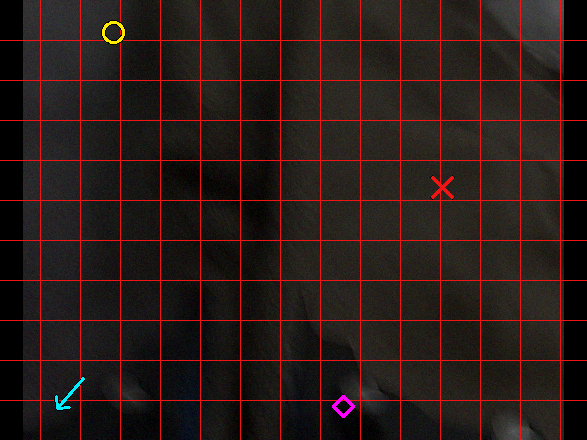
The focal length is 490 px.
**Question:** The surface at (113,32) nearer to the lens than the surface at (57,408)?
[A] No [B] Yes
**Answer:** A

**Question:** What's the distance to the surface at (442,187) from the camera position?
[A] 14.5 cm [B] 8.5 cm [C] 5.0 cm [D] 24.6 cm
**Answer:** D

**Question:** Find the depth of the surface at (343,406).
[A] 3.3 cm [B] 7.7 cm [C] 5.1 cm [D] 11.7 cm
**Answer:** B

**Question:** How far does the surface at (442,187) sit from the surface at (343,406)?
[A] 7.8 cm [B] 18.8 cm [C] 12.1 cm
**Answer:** B

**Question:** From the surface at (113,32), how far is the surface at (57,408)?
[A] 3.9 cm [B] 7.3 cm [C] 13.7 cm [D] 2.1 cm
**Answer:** C

